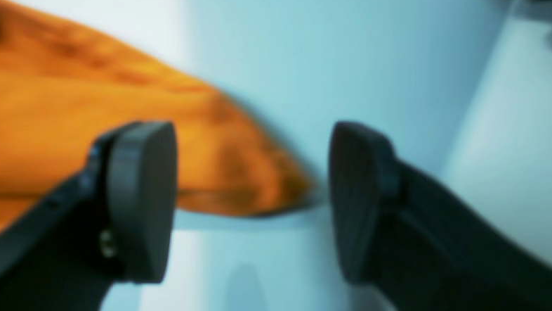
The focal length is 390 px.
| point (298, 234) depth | 0.20m. |
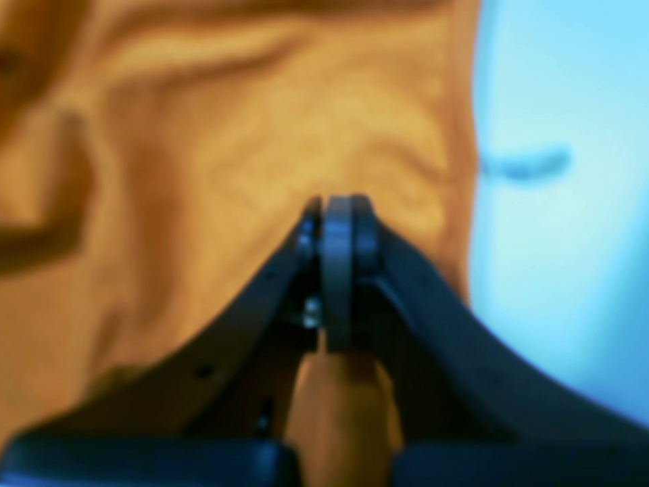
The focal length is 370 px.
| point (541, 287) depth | 0.12m. |
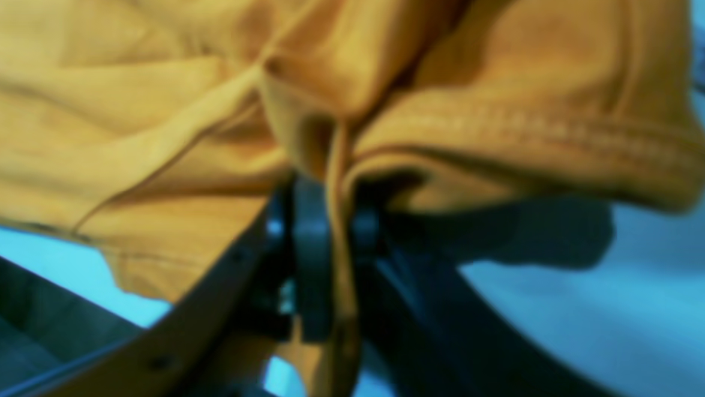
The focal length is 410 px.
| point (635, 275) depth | 0.10m. |
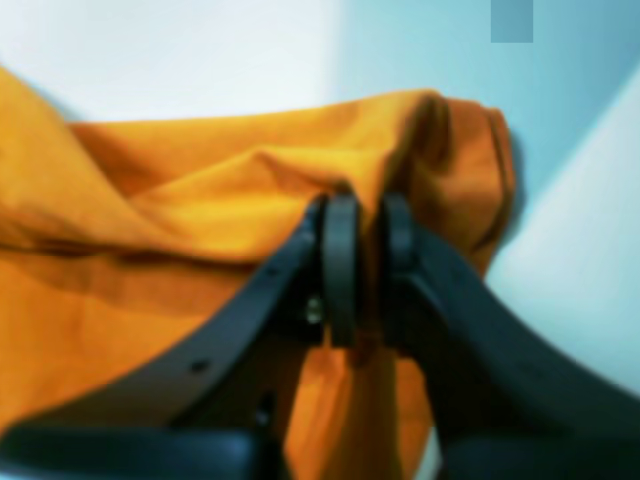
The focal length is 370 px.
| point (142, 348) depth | 0.14m. |
